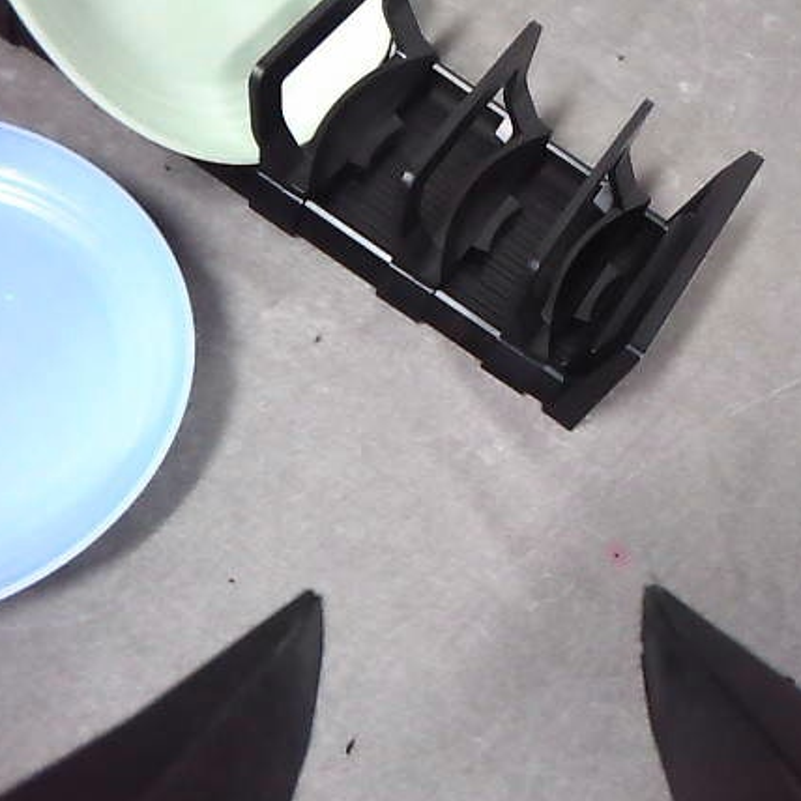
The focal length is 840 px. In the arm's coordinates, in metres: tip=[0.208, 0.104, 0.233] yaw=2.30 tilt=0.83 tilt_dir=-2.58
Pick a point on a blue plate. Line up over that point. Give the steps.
Blue plate: at (30, 313)
Where the gripper would land: (369, 738)
Error right in the image ≈ -0.142 m
Error up in the image ≈ 0.150 m
Image right, in the arm's axes = (cos(yaw), sin(yaw)) = (cos(2.30), sin(2.30)) = (-0.666, 0.746)
Image up, in the arm's axes = (-sin(yaw), cos(yaw)) = (-0.746, -0.666)
Move = error right × image right + error up × image up = -0.142 × (-0.666, 0.746) + 0.150 × (-0.746, -0.666) = (-0.017, -0.206) m
New position = tip + move = (0.208, 0.104) + (-0.017, -0.206) = (0.191, -0.102) m
Length of the move = √((-0.017)² + (-0.206)²) = 0.207 m
Lined up before moving (within 0.02 m)? 0.207 ≥ 0.02, so no
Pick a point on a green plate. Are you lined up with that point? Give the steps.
Green plate: at (163, 43)
Where the gripper would land: (369, 738)
Error right in the image ≈ -0.103 m
Error up in the image ≈ 0.249 m
Image right, in the arm's axes = (cos(yaw), sin(yaw)) = (cos(2.30), sin(2.30)) = (-0.666, 0.746)
Image up, in the arm's axes = (-sin(yaw), cos(yaw)) = (-0.746, -0.666)
Move = error right × image right + error up × image up = -0.103 × (-0.666, 0.746) + 0.249 × (-0.746, -0.666) = (-0.117, -0.243) m
New position = tip + move = (0.208, 0.104) + (-0.117, -0.243) = (0.091, -0.139) m
Length of the move = √((-0.117)² + (-0.243)²) = 0.270 m
Lined up (within 0.02 m)? 0.270 ≥ 0.02, so no
